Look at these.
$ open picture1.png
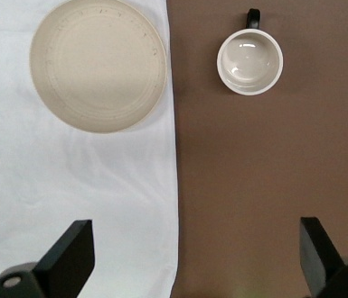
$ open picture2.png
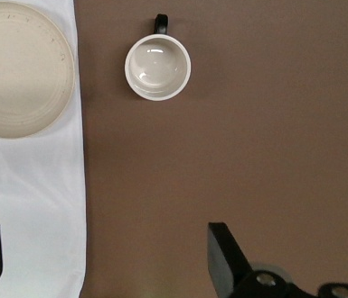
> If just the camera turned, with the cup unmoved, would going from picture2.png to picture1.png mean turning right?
no
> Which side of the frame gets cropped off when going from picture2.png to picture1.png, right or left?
right
